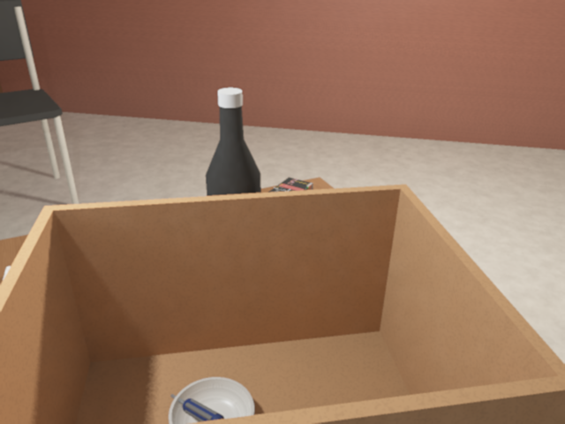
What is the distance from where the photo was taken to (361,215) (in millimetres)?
566

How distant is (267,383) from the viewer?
0.581 metres

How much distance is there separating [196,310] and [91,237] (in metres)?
0.155

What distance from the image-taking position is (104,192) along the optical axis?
2376mm

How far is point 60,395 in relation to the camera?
486 millimetres

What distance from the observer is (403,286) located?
1.859 ft

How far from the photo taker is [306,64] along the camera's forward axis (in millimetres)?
2993

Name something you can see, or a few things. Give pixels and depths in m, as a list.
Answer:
- screwdriver [199, 410]: 0.483 m

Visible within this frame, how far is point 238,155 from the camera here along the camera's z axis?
2.067 feet

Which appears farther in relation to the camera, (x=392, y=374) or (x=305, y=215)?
(x=392, y=374)

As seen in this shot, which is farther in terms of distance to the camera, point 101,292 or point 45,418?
point 101,292

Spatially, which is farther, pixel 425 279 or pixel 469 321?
pixel 425 279

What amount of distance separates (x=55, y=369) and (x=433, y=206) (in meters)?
2.057

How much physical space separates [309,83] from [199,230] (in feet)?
8.704

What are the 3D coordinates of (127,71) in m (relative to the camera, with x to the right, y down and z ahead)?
(-1.034, -0.934, 3.233)

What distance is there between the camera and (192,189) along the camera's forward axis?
241.5 cm

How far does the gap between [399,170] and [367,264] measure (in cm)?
213.4

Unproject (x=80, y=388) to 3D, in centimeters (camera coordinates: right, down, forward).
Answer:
(-23.2, 20.3, 55.7)
